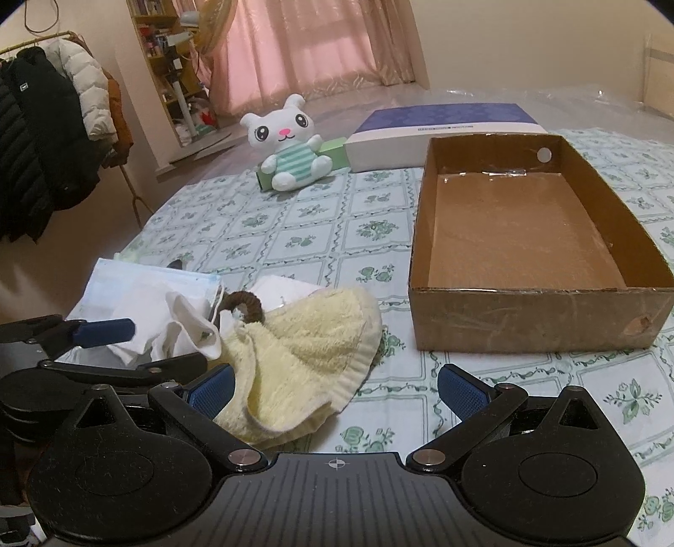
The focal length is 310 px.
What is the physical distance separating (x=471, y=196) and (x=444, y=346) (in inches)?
9.95

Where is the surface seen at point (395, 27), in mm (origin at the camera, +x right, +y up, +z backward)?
(356, 1551, -1351)

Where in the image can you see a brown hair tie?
[246,300]

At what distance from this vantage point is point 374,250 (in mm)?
349

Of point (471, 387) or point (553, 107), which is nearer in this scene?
point (471, 387)

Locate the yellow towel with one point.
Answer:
(303,349)

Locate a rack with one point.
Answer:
[136, 198]

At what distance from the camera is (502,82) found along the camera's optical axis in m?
0.983

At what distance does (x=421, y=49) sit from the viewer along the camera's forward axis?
0.977m

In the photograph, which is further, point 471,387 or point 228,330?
point 228,330

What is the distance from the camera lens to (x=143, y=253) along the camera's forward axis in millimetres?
515

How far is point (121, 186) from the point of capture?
1298 millimetres

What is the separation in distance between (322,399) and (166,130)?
1942mm

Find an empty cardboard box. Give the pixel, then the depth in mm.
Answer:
[526,319], 183 mm

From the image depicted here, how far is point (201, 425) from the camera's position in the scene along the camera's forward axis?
67 mm

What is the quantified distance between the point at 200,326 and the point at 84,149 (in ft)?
3.353

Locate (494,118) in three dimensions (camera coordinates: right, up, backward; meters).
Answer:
(0.288, 0.313, -0.457)

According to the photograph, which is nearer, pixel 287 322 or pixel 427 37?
pixel 287 322

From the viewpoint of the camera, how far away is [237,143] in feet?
4.487

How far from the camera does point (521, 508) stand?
0.037m

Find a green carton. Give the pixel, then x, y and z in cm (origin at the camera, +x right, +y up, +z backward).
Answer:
(332, 152), at (-0.5, 26.1, -55.4)

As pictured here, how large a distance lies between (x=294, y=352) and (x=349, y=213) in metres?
0.258

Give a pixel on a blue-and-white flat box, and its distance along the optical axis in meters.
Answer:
(442, 126), 0.471 meters
